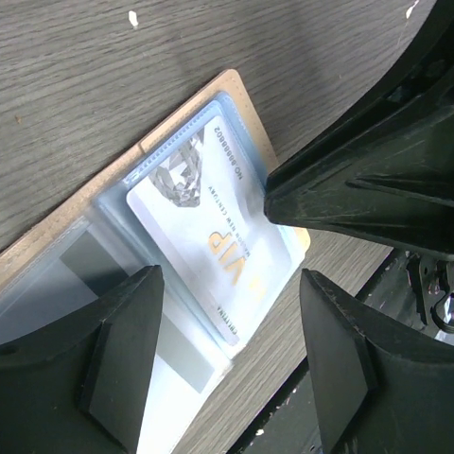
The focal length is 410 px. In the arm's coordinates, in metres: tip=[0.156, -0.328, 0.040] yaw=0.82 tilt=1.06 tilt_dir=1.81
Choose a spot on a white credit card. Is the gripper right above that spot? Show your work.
White credit card: at (197, 199)
Going straight down, the gripper lands at: (192, 271)
Gap right in the image ~ 0.002 m
Gap up in the image ~ 0.029 m
Image right, in the arm's axes = (cos(yaw), sin(yaw)) = (cos(0.82), sin(0.82)) = (0.682, 0.731)
Image up, in the arm's axes = (-sin(yaw), cos(yaw)) = (-0.731, 0.682)
Move = gap right * image right + gap up * image up = 0.002 * (0.682, 0.731) + 0.029 * (-0.731, 0.682) = (-0.020, 0.021) m
Goal = tip + move = (0.156, -0.328) + (-0.020, 0.021) = (0.136, -0.307) m
Distance to move = sqrt((-0.020)**2 + 0.021**2) = 0.029 m
Lined up (within 0.02 m)? 0.029 >= 0.02, so no
